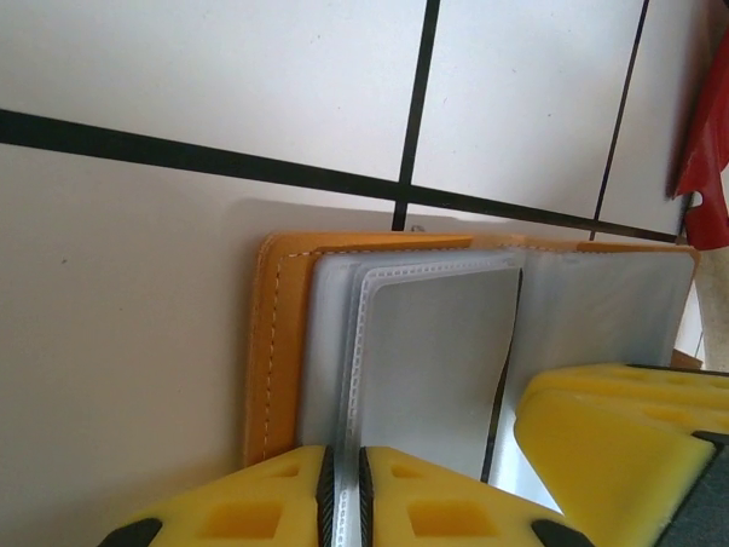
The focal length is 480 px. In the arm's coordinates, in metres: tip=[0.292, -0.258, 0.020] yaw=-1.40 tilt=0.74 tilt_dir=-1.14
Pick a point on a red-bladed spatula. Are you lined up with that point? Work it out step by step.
Red-bladed spatula: pixel (706, 157)
Spot straight below the gripper: (347, 467)
Gap right in the image ≈ 0.206 m
Gap up in the image ≈ 0.058 m
Image right, in the arm's axes = (cos(yaw), sin(yaw)) = (cos(-1.40), sin(-1.40)) = (0.170, -0.985)
Image up, in the arm's axes = (-sin(yaw), cos(yaw)) = (0.985, 0.170)
Move = gap right · image right + gap up · image up = 0.206 · (0.170, -0.985) + 0.058 · (0.985, 0.170) = (0.092, -0.193) m
Target = tip + move = (0.292, -0.258) + (0.092, -0.193) = (0.384, -0.451) m
Length of the move = √(0.092² + (-0.193)²) = 0.214 m
Lined up (within 0.02 m)? 0.214 ≥ 0.02, so no
